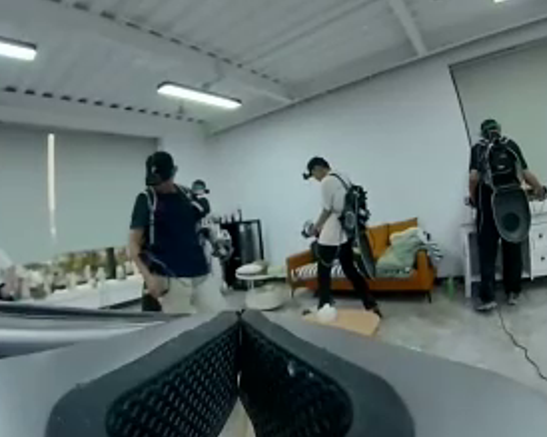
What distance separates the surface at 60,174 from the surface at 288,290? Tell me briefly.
Just about 11.1 feet.
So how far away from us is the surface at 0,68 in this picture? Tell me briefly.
7.0 feet from the camera.
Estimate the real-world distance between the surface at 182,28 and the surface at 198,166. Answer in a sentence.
They're about 9.4 feet apart.
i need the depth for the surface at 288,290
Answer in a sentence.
I'd say 13.2 feet.
